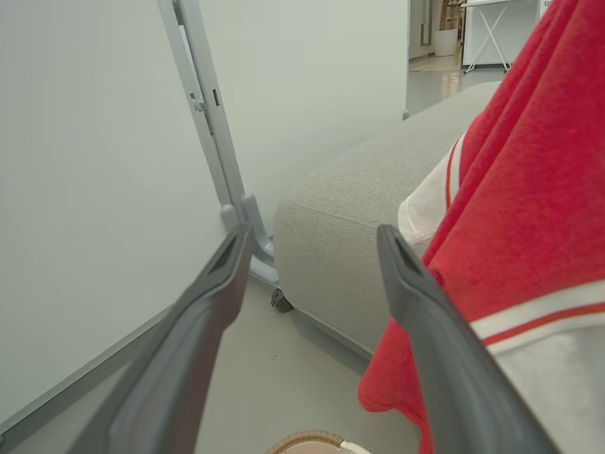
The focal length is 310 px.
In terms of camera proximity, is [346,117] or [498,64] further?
[498,64]

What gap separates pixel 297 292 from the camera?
22.54 inches

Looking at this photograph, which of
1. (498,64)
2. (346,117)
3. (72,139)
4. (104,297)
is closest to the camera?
(72,139)

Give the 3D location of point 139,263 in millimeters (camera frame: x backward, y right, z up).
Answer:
(-637, -335, -75)

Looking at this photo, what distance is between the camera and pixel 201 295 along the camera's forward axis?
76mm

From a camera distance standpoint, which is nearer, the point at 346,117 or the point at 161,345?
the point at 161,345

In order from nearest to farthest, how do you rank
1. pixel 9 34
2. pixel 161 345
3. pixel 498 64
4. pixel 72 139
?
pixel 161 345
pixel 9 34
pixel 72 139
pixel 498 64

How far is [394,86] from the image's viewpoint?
1225mm

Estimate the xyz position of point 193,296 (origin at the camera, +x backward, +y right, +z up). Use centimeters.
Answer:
(-7.7, -2.7, -1.7)

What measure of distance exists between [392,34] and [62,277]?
1.250 metres

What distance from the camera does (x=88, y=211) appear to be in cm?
54.4

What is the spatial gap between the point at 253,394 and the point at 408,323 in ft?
1.949

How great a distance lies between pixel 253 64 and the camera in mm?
719

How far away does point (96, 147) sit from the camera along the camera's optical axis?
0.528 m

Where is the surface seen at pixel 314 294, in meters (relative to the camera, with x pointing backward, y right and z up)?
(-0.530, 0.021, -0.114)

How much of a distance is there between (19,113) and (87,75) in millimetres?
118

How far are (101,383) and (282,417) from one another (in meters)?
0.409

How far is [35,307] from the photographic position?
0.518 metres

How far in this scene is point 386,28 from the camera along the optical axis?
108.2 centimetres

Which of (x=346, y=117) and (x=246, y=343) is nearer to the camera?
(x=246, y=343)

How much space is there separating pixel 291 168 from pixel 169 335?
0.858 m

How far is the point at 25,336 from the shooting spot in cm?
51.6

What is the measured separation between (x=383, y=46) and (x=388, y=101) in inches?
8.11
